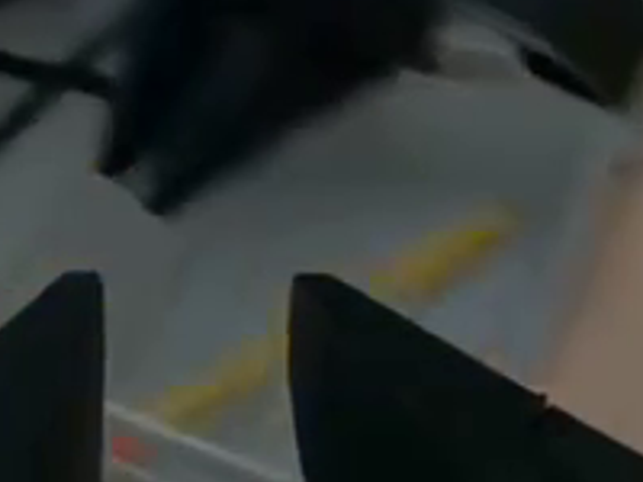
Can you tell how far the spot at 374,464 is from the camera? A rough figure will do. 3 in
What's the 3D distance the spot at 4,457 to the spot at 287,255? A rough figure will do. 13 in
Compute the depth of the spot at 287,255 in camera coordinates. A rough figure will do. 15 in
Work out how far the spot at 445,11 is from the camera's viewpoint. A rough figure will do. 9 in
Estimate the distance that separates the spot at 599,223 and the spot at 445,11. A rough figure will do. 7 in
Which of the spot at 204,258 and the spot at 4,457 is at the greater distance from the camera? the spot at 204,258
